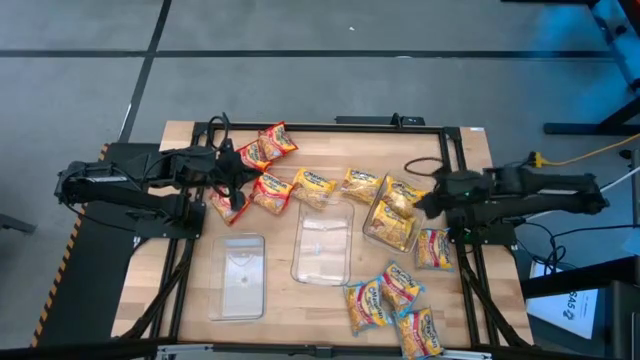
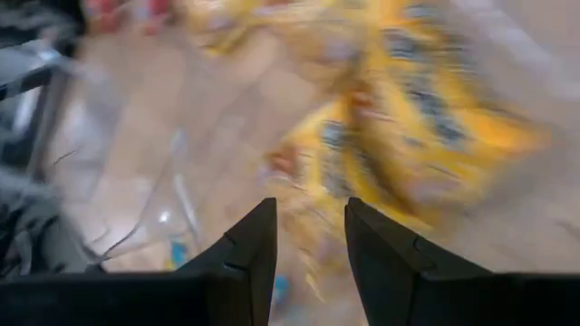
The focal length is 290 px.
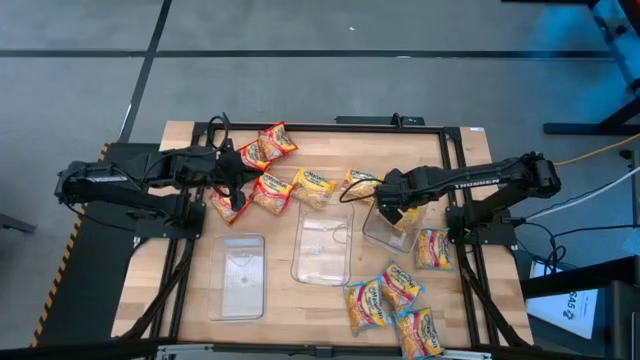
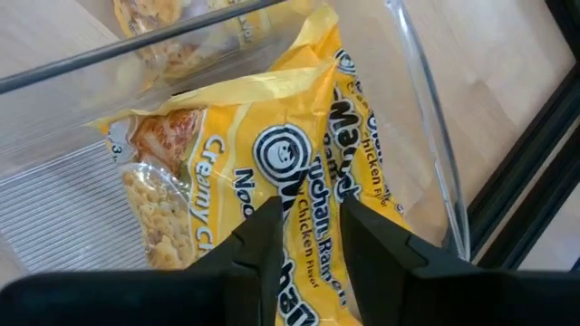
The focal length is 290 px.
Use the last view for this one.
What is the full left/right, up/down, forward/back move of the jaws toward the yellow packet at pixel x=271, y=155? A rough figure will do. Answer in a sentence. Travel 18 mm left, 19 mm up and 12 mm forward.
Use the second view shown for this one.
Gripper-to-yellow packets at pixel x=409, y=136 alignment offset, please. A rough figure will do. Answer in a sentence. You'd go 66 mm right and 6 mm up.
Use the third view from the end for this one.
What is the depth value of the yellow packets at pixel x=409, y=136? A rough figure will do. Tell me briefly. Looks like 189 mm.
